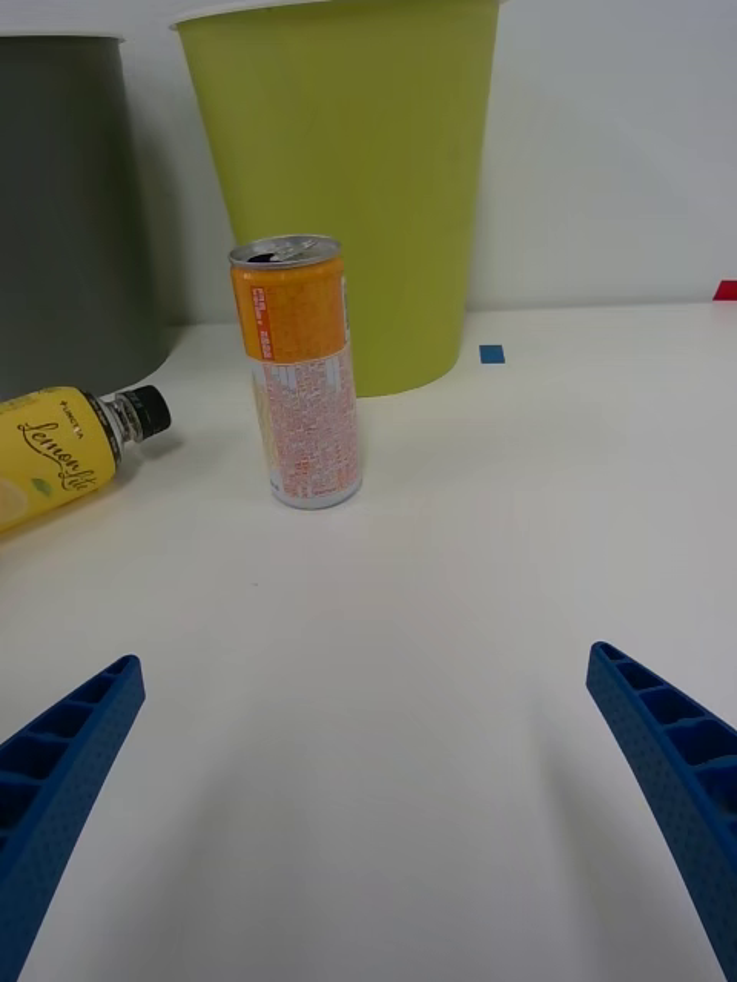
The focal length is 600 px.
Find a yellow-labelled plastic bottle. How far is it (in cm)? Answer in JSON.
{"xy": [69, 448], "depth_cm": 32.4}
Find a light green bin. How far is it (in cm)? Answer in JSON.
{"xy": [352, 169], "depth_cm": 34.5}
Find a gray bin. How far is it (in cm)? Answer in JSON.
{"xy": [69, 207], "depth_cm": 40.6}
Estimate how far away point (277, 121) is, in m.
0.33
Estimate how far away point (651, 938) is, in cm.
16.2
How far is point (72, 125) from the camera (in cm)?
38.8
